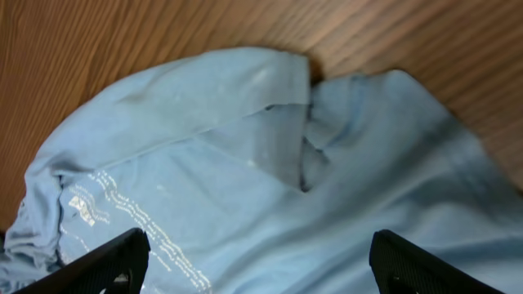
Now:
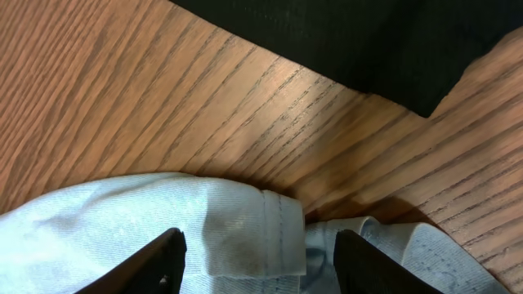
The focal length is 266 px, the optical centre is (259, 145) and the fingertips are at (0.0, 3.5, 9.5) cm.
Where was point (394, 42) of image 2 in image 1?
out of view
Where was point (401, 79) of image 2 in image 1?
out of view
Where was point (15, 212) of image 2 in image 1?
[95, 98]
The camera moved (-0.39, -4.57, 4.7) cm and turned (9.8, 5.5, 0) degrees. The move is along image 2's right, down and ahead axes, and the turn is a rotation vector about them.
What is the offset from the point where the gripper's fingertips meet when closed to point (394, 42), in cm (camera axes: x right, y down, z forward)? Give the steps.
Same point in image 1: out of view, so can't triangulate
Depth ~ 9.6 cm
Right of the camera = (x - centre x) * depth / focal length = (394 - 259) * 9.6 / 266 = 4.9 cm
Down from the camera = (y - centre y) * depth / focal length = (42 - 145) * 9.6 / 266 = -3.7 cm
From the fingertips = (right, down, depth) - fingertips = (4.9, -3.7, 9.6) - (0.0, 3.5, 9.5) = (4.9, -7.2, 0.1) cm
Would the fingertips close on that exact spot? no
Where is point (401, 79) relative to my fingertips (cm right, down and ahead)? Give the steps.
Same point in image 1: out of view, so can't triangulate
Depth ~ 9.7 cm
Right of the camera = (x - centre x) * depth / focal length = (401 - 259) * 9.7 / 266 = 5.2 cm
Down from the camera = (y - centre y) * depth / focal length = (79 - 145) * 9.7 / 266 = -2.4 cm
From the fingertips = (right, down, depth) - fingertips = (5.2, -2.4, 9.7) - (0.0, 3.5, 9.5) = (5.2, -5.9, 0.2) cm
Would the fingertips close on that exact spot? no
